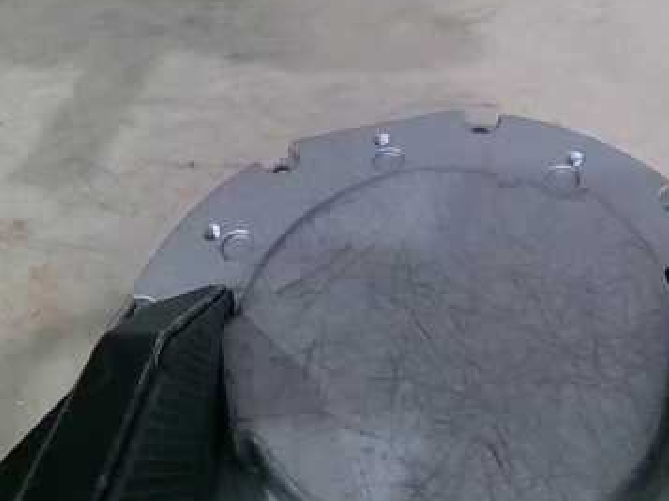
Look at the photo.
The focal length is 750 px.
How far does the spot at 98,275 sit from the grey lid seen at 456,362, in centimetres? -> approx. 6.6 centimeters
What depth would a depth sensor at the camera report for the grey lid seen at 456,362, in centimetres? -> approx. 9.5 centimeters
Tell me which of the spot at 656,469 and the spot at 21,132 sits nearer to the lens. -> the spot at 656,469
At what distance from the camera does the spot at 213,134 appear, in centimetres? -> approx. 15.2 centimeters
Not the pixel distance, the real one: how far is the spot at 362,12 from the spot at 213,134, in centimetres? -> approx. 5.3 centimeters
